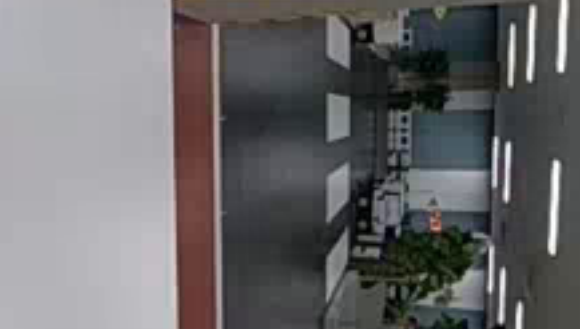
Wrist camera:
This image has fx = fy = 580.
The depth of the surface at column 231, row 137 is 11 ft.
The surface at column 356, row 169 sits 31 ft from the camera.
Relative to the camera, the surface at column 455, row 81 is deeper than the surface at column 573, row 76 by 14 ft.
The image puts the surface at column 303, row 153 at a depth of 18 ft.
The camera sees the surface at column 466, row 255 at a depth of 32 ft.
The surface at column 303, row 153 and the surface at column 573, row 76 sit about 13 ft from each other.
The scene depth at the surface at column 236, row 236 is 12 ft.
